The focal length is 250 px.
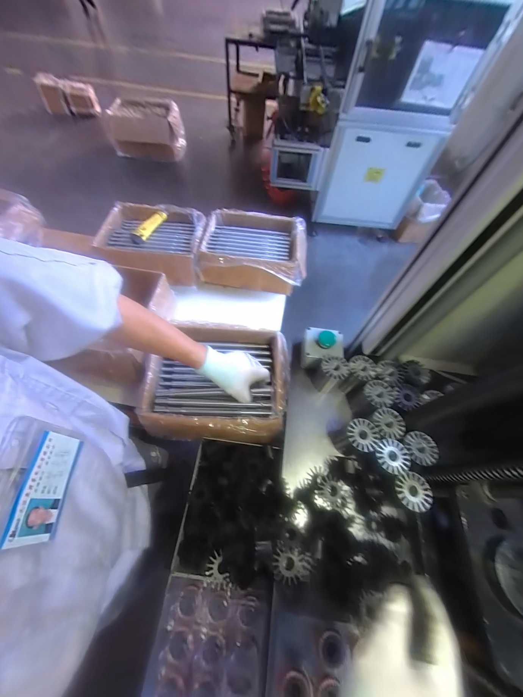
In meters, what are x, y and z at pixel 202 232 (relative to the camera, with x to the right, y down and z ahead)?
(-0.179, -0.354, 0.760)

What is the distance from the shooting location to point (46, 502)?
228 mm

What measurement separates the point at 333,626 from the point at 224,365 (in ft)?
1.334

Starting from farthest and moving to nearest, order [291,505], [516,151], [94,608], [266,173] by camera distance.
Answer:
[266,173] > [291,505] > [94,608] > [516,151]

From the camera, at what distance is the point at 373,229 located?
2118 mm

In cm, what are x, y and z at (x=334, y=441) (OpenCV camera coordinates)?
(13.9, 17.7, 47.5)

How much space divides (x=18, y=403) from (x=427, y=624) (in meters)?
0.412

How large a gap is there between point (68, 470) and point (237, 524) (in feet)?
0.887

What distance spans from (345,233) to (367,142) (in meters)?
0.603

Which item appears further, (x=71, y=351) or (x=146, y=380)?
(x=146, y=380)

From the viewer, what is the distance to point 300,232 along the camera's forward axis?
80.7cm

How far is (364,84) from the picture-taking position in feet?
5.440

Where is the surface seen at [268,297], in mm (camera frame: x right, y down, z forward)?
(21, -161, 791)

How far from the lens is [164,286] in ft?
1.961

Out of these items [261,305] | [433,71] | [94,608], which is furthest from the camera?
[433,71]

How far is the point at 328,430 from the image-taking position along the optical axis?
0.498 m

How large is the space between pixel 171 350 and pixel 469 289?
0.438 m

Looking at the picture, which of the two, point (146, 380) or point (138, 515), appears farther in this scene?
point (146, 380)

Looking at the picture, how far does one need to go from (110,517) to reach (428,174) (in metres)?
2.672

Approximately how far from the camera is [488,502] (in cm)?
35.4

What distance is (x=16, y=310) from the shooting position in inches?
9.13

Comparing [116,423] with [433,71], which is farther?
[433,71]

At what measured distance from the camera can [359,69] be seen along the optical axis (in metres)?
1.475
